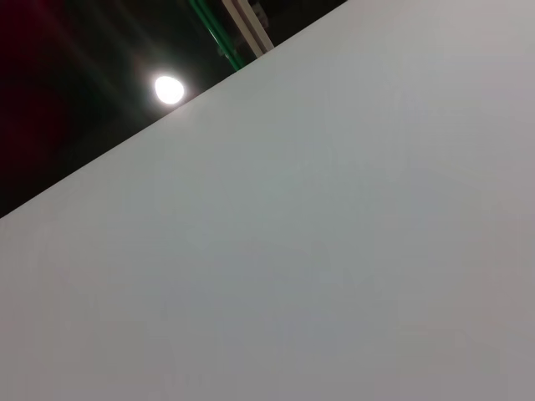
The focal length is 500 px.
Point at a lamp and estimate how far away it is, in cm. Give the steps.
Location: (168, 88)
Endpoints: (159, 98), (177, 80)
Size in pixels = sqrt((177 - 159)^2 + (98 - 80)^2) = 25 px
Physical size: about 19.2 cm
Distance = focal length * physical size / size in pixels = 500 * 19.2 / 25 = 384.0 cm
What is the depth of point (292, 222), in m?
0.721
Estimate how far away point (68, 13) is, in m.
3.347
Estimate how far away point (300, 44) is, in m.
1.203
